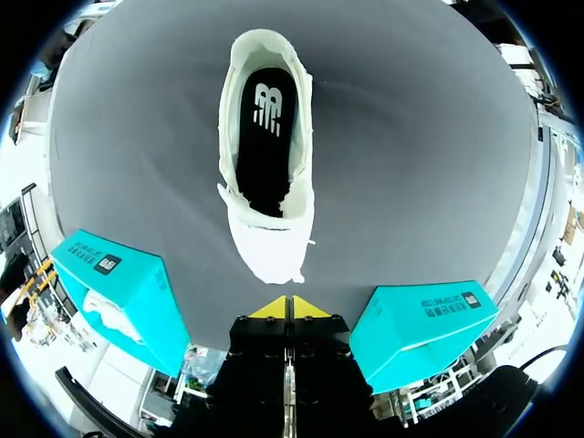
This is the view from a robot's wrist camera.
Let me know the depth of the point at (316,328). Report lengths in meters.
0.071 meters
distance camera the point at (358,143)
Report lengths in meters.
0.225 meters
Compare the point at (338,64) with the point at (297,334): which one is closer to the camera?
The point at (297,334)
Please report the distance between the lens and the point at (176,278). Report lengths in meters.
0.326 meters
